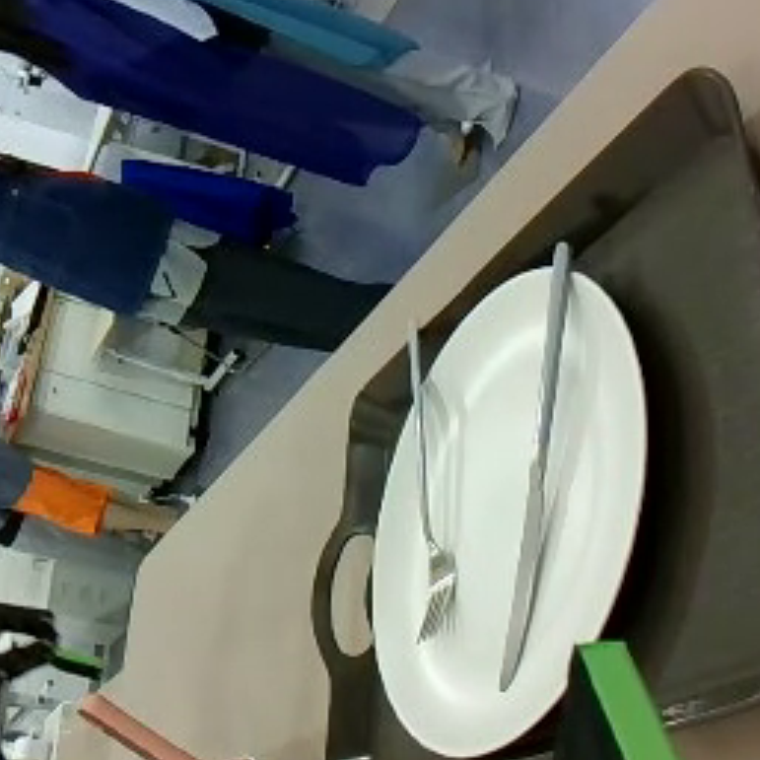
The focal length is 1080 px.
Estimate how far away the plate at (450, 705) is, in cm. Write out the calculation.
Actual size ≈ 21.8 cm
Opposite edges: (460, 755), (543, 341)
Size in the image = √((543 - 460)² + (755 - 341)²) = 422 px
Depth = focal length × actual size / size in the image = 1080 × 21.8 / 422 = 55.8 cm
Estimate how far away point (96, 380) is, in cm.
472.6
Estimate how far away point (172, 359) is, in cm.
494.9
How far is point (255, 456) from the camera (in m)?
1.041
